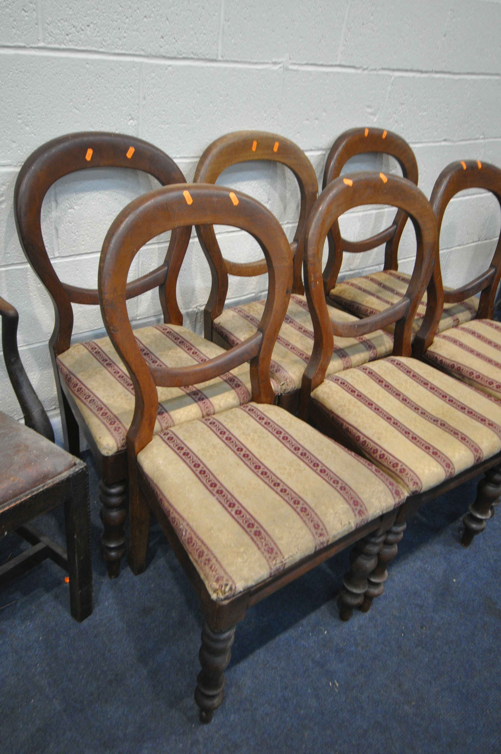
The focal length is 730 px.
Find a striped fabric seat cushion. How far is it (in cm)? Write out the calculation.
Position in the image: (259, 493)
Edge pixels: (151, 486), (404, 498)
Apparent size = √((404 − 151)² + (498 − 486)²) = 253 px
Physical size ≈ 45.6 cm
Depth = focal length × physical size ÷ apparent size = 730 × 45.6 ÷ 253 = 131.6 cm
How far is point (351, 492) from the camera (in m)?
1.319
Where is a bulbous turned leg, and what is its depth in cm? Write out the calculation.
Position in the image: (213, 670)
Edge pixels: (204, 722), (218, 633)
Apparent size = √((218 − 204)² + (722 − 633)²) = 90 px
Physical size ≈ 15.7 cm
Depth = focal length × physical size ÷ apparent size = 730 × 15.7 ÷ 90 = 127.3 cm
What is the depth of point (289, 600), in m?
1.617
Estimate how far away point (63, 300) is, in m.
1.580
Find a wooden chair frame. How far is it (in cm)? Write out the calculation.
Position in the image: (148, 398)
Edge pixels: (189, 187), (212, 715)
Apparent size = √((212 − 189)² + (715 − 187)²) = 529 px
Physical size ≈ 95.0 cm
Depth = focal length × physical size ÷ apparent size = 730 × 95.0 ÷ 529 = 131.1 cm
